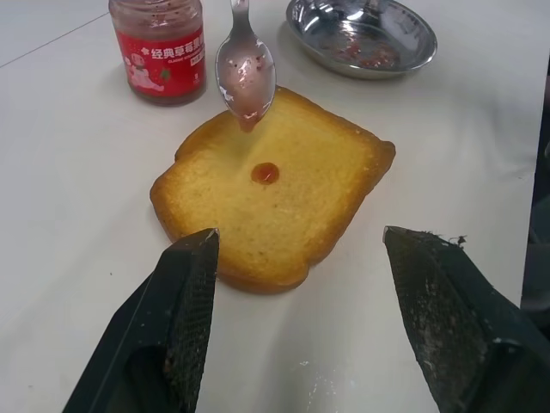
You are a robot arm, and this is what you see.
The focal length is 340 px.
The depth of the spot at (183,100) is 24.5 centimeters.
The distance from the camera to the jam located at (158,47) is 20.7 centimeters.
The distance separating the jam located at (158,47) and the spoon located at (245,73) is roughly 8.4 centimeters.
The spoon located at (245,73) appears at a camera distance of 15.7 centimeters.
As far as I can tell, the spot at (184,93) is 24.0 centimeters from the camera.
In camera coordinates, the spot at (537,117) has a depth of 28.9 centimeters.
